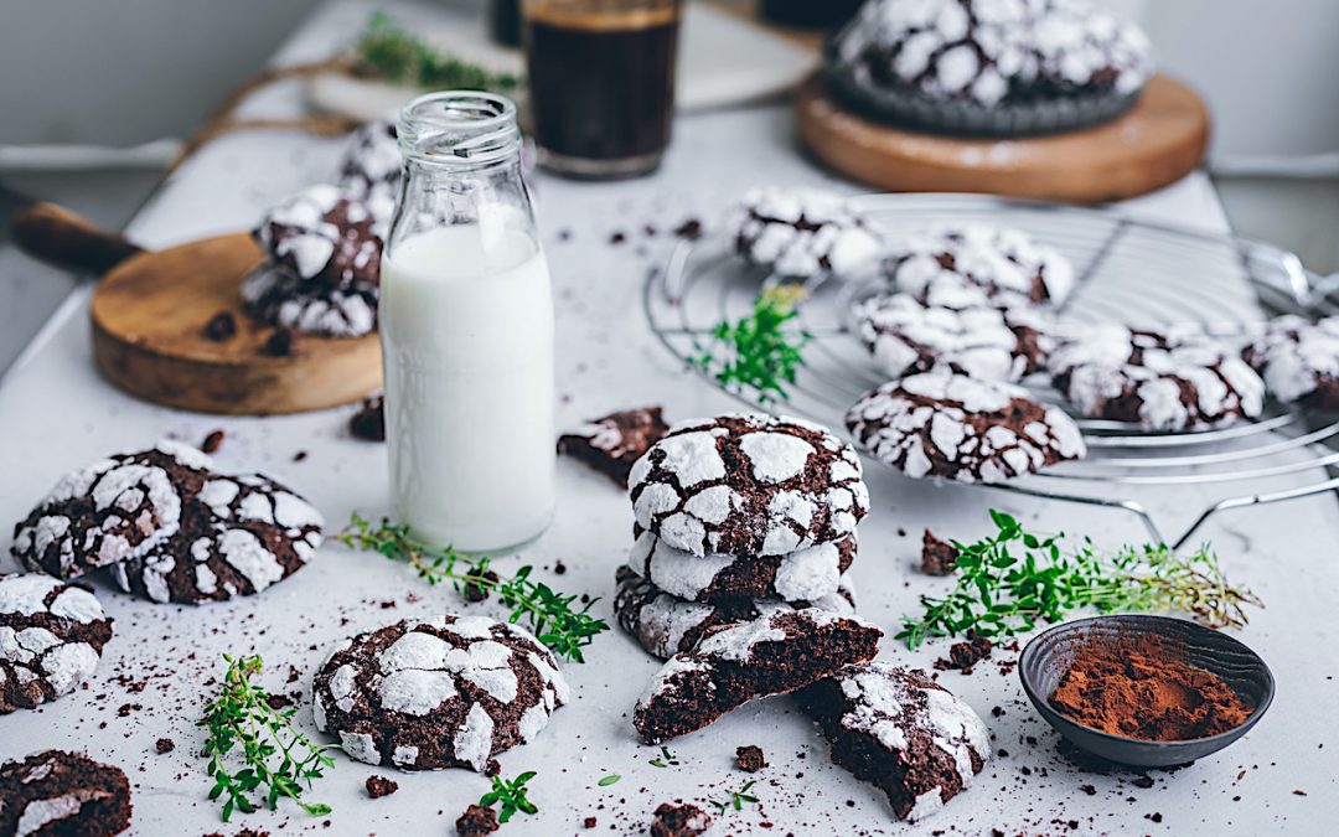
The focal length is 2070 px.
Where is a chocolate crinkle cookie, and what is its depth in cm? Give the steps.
Location: (438, 693)
Edges: (313, 702), (564, 683)
Span in the image = √((564 − 313)² + (702 − 683)²) = 252 px
Real span ≈ 7.0 cm
Distance from the camera = focal length × real span / span in the image = 2070 × 7.0 / 252 = 57.5 cm
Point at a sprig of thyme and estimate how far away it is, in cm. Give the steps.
Location: (1071, 585)
Edges: (921, 597), (1254, 593)
Span in the image = √((1254 − 921)² + (597 − 593)²) = 333 px
Real span ≈ 10.0 cm
Distance from the camera = focal length × real span / span in the image = 2070 × 10.0 / 333 = 62.2 cm
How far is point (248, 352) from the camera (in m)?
0.732
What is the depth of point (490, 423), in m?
0.635
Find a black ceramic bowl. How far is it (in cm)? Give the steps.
Location: (1198, 654)
Edges: (1020, 675), (1272, 691)
Span in the image = √((1272 − 1020)² + (691 − 675)²) = 253 px
Real span ≈ 7.1 cm
Distance from the camera = focal length × real span / span in the image = 2070 × 7.1 / 253 = 58.1 cm
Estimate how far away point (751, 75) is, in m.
1.069
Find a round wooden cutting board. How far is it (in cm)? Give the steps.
Location: (1022, 160)
Edges: (801, 139), (1203, 151)
Span in the image = √((1203 − 801)² + (151 − 139)²) = 402 px
Real span ≈ 18.2 cm
Distance from the camera = focal length × real span / span in the image = 2070 × 18.2 / 402 = 93.7 cm
